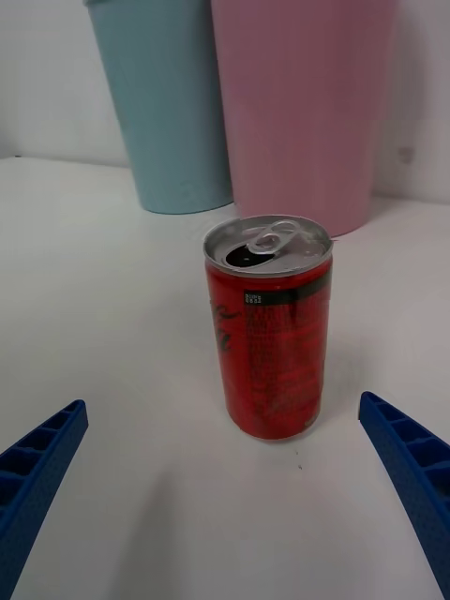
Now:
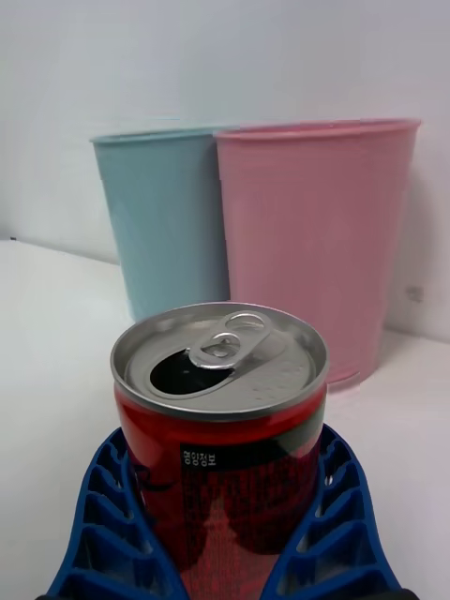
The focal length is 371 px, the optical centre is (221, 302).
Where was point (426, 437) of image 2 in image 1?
[405, 262]
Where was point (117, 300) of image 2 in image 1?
[123, 192]
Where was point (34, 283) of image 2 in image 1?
[42, 187]
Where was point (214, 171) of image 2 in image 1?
[208, 27]
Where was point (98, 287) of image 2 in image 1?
[104, 185]
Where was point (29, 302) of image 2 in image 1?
[39, 199]
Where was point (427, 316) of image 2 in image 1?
[418, 177]
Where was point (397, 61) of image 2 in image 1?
out of view
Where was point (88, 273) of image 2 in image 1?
[93, 176]
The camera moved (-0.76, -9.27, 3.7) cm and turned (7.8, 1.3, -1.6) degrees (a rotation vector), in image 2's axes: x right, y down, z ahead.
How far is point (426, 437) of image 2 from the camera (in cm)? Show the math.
Match in image 1: (405, 262)
Lens distortion: small
Without the rotation = (405, 262) rotated by (-7.8, -1.3, 1.6) degrees = (394, 318)
Shift in y = 318 − 437 = -119 px
Pixels from centre = 318 − 302 = 16 px
Depth = (focal length × move down − pixels from centre × move ahead) ÷ shift = (371 × (-9.27) − 16 × 3.7) ÷ (-119) = (-3439.17 − 59.2) ÷ (-119) = -3498.37 ÷ (-119) = 29.4 cm
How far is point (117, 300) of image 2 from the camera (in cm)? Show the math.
Match in image 1: (123, 192)
Lens distortion: small
Without the rotation = (123, 192) rotated by (-7.8, -1.3, 1.6) degrees = (119, 242)
Shift in y = 242 − 300 = -58 px
Pixels from centre = 242 − 302 = -60 px
Depth = (focal length × move down − pixels from centre × move ahead) ÷ shift = (371 × (-9.27) − (-60) × 3.7) ÷ (-58) = (-3439.17 − (-222)) ÷ (-58) = -3217.17 ÷ (-58) = 55.5 cm
